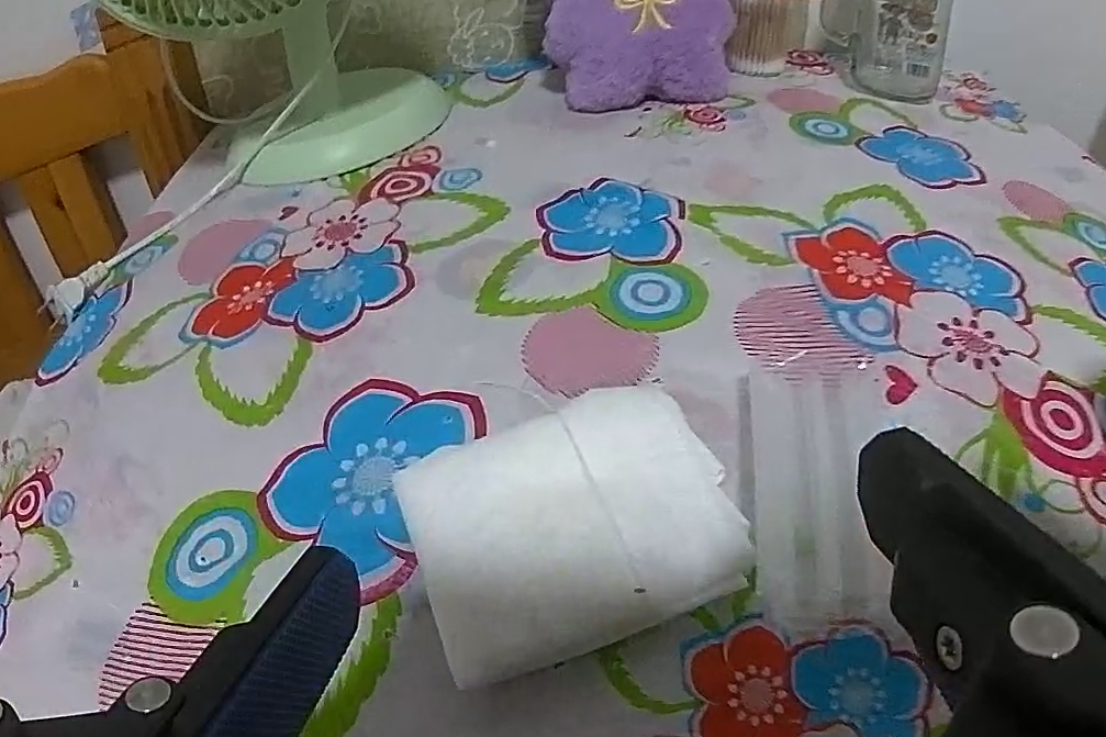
Q1. Does the folded white cloth located at (576, 527) stay within the width that fits between gripper fingers opened to 40 mm? (Y/N)
A1. N

Q2. The folded white cloth located at (576, 527): which way does the cotton swab pot located at (757, 25) have to move to get there, right or left?
A2. left

Q3. Using the folded white cloth located at (576, 527) as the baseline, is the cotton swab pot located at (757, 25) farther from the camera or closer to it?
A3. farther

Q4. Within the camera frame, is the folded white cloth located at (576, 527) situated up or down from the cotton swab pot located at (757, 25)?
A4. down

